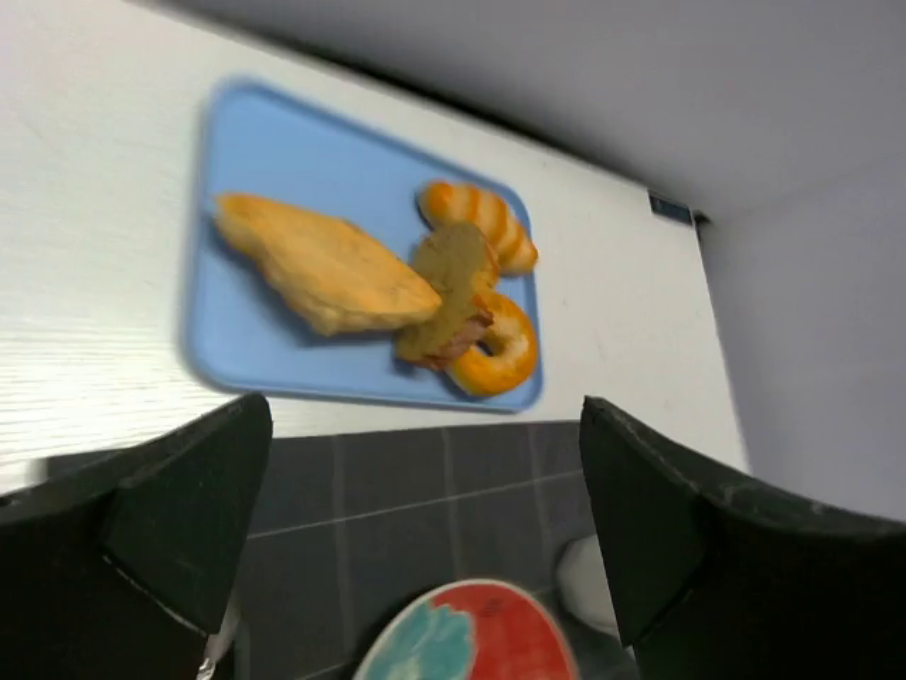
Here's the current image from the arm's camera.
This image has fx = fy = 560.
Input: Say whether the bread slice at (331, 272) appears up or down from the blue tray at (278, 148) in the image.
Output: Down
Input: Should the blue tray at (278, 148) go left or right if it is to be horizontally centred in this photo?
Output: Right
